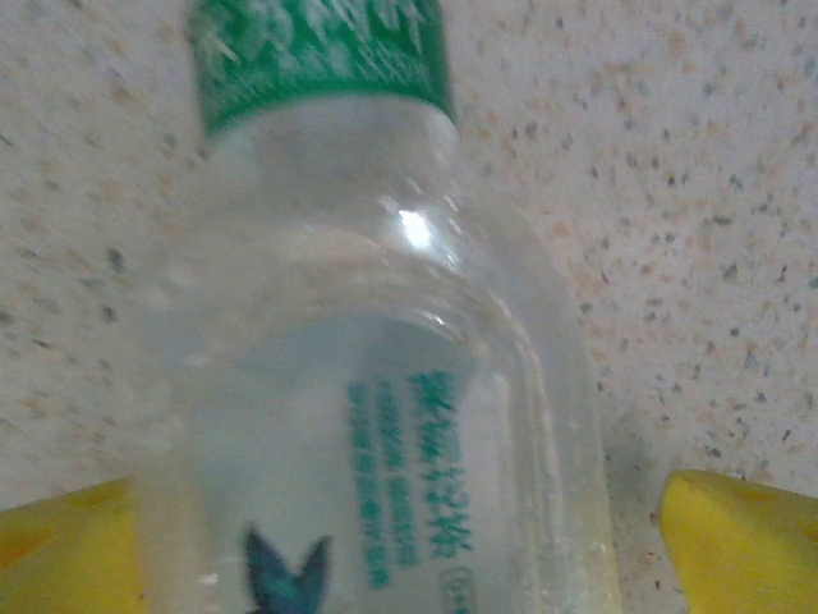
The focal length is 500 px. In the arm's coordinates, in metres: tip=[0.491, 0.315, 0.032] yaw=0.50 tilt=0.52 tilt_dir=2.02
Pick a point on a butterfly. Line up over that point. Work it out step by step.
Butterfly: pixel (279, 591)
Going straight down, the gripper lands at: (416, 477)
Error right in the image ≈ -0.023 m
Error up in the image ≈ -0.011 m
Image right, in the arm's axes = (cos(yaw), sin(yaw)) = (cos(0.50), sin(0.50)) = (0.878, 0.479)
Image up, in the arm's axes = (-sin(yaw), cos(yaw)) = (-0.479, 0.878)
Move = error right * image right + error up * image up = -0.023 * (0.878, 0.479) + (-0.011) * (-0.479, 0.878) = (-0.015, -0.021) m
New position = tip + move = (0.491, 0.315) + (-0.015, -0.021) = (0.476, 0.294) m
Length of the move = sqrt((-0.015)^2 + (-0.021)^2) = 0.026 m
Lined up before the move (within 0.02 m)? 0.026 >= 0.02, so no
